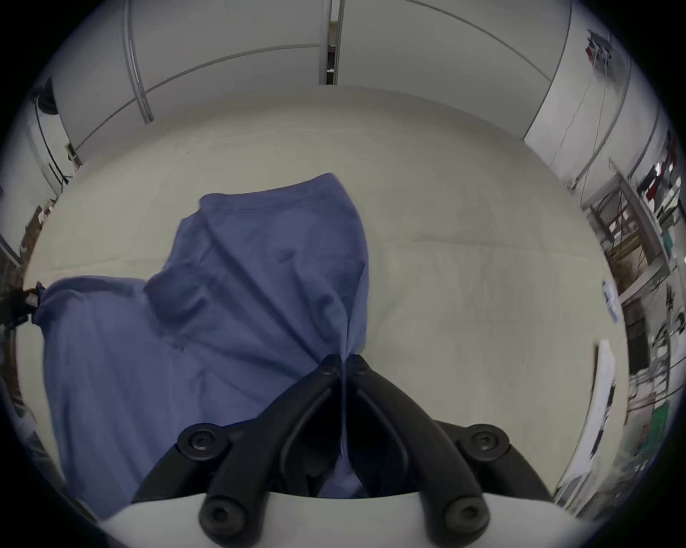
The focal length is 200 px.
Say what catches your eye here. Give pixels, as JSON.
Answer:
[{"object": "shirt", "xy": [229, 295]}]

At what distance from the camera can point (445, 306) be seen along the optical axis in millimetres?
289

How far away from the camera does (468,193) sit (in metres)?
0.367

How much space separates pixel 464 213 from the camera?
346 mm
